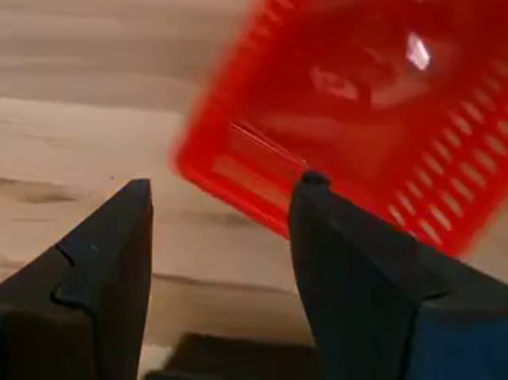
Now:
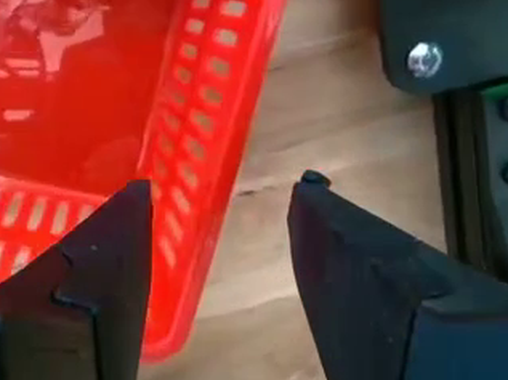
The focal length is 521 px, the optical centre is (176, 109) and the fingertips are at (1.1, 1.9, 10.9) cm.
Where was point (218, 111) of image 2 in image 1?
[492, 173]
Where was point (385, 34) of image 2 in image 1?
out of view
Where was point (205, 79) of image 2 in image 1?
[483, 148]
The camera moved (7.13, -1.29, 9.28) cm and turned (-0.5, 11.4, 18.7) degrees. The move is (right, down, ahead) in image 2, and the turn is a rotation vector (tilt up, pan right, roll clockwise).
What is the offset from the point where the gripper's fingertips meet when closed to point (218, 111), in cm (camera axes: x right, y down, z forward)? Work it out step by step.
In image 1: (492, 173)
Lens distortion: small
Corrected for the turn = (492, 173) rotated by (0.5, -11.4, -18.7) degrees = (368, 84)
Shift in x = 368 − 218 = 150 px
Pixels from centre = 368 − 176 = 192 px
Depth = (focal length × move right − pixels from centre × move ahead) / shift = (521 × 7.13 − 192 × 9.28) / 150 = (3714.73 − 1781.76) / 150 = 1932.97 / 150 = 12.9 cm
Right of the camera = (x − centre x) × depth / focal length = (218 − 176) × 12.9 / 521 = 1.0 cm
Down from the camera = (y − centre y) × depth / focal length = (111 − 109) × 12.9 / 521 = 0.0 cm
Offset = (right, down, depth) − fingertips = (1.0, 0.0, 12.9) − (1.1, 1.9, 10.9) = (-0.1, -1.9, 2.0) cm
Between the fingers? no
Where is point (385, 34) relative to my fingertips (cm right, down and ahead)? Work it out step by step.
In image 1: out of view, so can't triangulate
Depth ≈ 16.7 cm
Right of the camera = (x − centre x) × depth / focal length = (385 − 176) × 16.7 / 521 = 6.7 cm
Down from the camera = (y − centre y) × depth / focal length = (34 − 109) × 16.7 / 521 = -2.4 cm
Offset = (right, down, depth) − fingertips = (6.7, -2.4, 16.7) − (1.1, 1.9, 10.9) = (5.6, -4.3, 5.8) cm
Between the fingers? no
